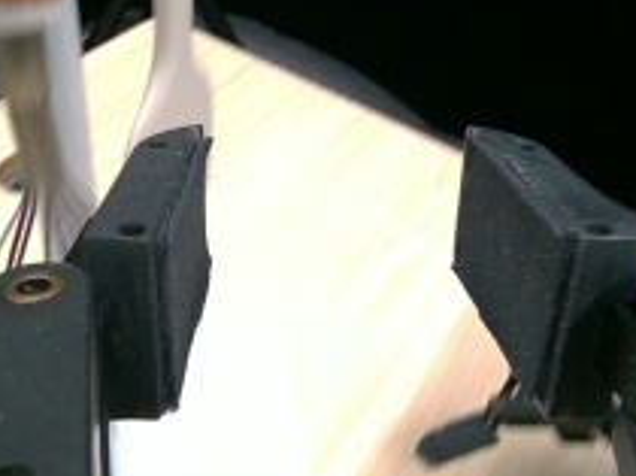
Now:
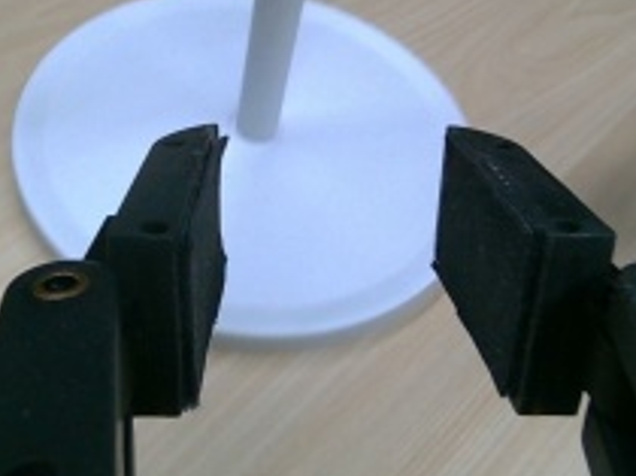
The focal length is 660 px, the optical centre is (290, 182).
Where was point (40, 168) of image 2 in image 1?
out of view
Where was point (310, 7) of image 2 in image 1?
hidden
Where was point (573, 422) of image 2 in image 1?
out of view
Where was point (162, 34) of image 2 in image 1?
hidden
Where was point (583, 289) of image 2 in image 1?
on the gripper
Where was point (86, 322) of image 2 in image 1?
on the gripper
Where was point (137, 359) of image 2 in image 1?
on the gripper
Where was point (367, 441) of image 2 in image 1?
out of view
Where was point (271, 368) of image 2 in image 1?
out of view
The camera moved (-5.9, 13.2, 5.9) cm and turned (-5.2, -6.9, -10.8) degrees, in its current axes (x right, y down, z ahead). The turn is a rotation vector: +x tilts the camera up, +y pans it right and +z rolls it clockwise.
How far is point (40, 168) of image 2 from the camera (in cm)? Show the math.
In image 1: out of view, so can't triangulate
Depth by eye ≈ 26.6 cm
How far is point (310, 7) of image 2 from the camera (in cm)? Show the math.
In image 1: hidden, so can't triangulate
Depth by eye ≈ 36.3 cm
